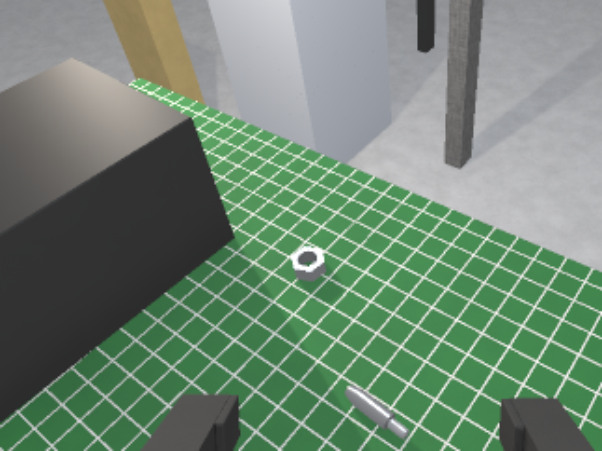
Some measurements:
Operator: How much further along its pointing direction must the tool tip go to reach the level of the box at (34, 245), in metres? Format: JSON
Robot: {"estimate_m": 0.121}
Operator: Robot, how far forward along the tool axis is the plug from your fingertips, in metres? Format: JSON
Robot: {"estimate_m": 0.116}
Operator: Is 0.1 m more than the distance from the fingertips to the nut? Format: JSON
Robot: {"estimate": false}
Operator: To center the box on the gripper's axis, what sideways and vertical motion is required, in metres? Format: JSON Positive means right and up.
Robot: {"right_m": -0.162, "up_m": 0.026}
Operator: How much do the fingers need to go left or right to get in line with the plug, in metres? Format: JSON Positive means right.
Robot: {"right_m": 0.002}
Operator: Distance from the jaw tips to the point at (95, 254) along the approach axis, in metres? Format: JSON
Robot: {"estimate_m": 0.150}
